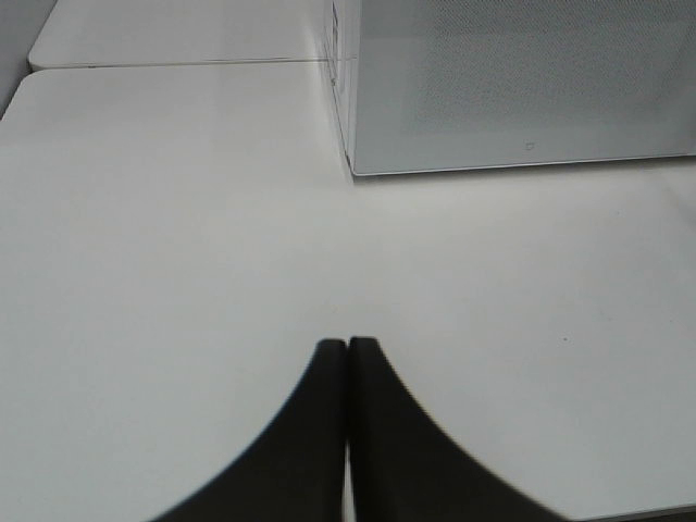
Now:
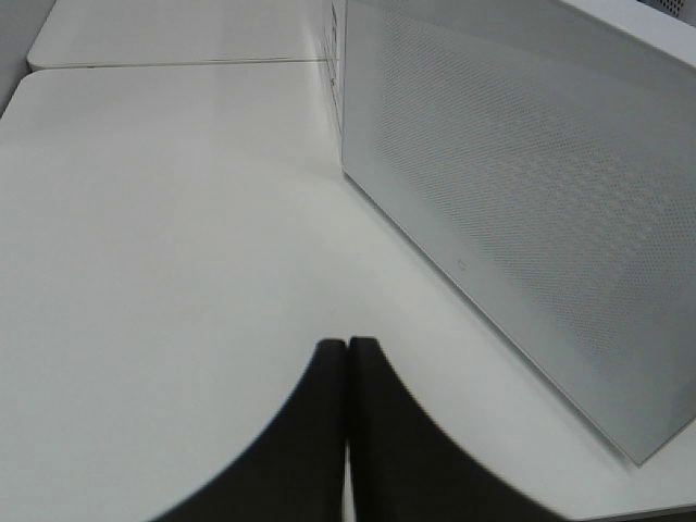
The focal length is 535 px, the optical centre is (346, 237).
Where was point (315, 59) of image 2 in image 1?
[316, 59]
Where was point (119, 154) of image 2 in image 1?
[120, 155]
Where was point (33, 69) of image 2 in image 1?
[34, 68]
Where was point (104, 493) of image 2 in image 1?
[106, 493]
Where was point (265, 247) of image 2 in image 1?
[267, 247]
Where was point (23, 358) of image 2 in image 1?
[25, 358]
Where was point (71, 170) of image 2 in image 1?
[72, 170]
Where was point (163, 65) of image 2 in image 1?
[164, 65]
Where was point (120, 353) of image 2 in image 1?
[121, 354]
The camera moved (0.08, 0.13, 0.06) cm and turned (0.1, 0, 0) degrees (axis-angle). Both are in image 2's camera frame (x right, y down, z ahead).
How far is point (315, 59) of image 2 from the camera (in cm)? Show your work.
In image 1: (316, 59)
Lens distortion: small
Without the rotation = (316, 59) rotated by (-0.1, 0, 0) degrees = (316, 60)
Shift in x = 316 - 315 = 1 px, too small to triangulate
Estimated depth: about 69.4 cm
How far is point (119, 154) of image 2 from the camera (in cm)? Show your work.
In image 1: (120, 155)
Lens distortion: small
Without the rotation = (120, 155) rotated by (-0.1, 0, 0) degrees = (120, 156)
Shift in y = 156 - 154 = 2 px, too small to triangulate
Estimated depth: about 55.7 cm
